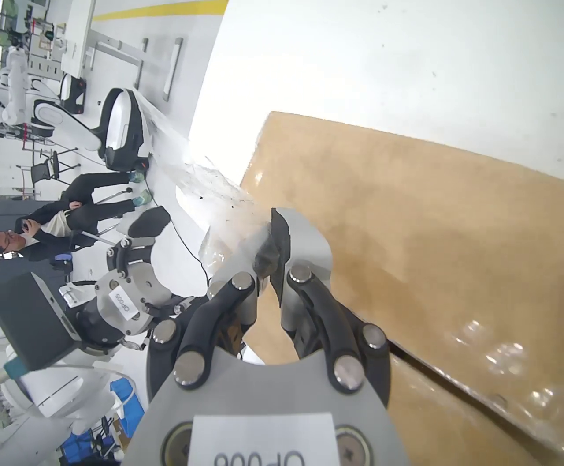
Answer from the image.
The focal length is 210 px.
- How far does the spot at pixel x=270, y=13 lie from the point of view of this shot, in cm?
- About 36.6 cm.
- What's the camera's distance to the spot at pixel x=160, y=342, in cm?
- I'd estimate 6.6 cm.
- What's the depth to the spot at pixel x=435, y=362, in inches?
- Maybe 4.6 in.
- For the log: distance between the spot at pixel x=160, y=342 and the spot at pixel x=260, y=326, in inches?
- Around 6.3 in.
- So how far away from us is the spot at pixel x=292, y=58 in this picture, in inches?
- It's 13.7 in away.
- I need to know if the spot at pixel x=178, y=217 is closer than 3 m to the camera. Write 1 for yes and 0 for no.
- 1
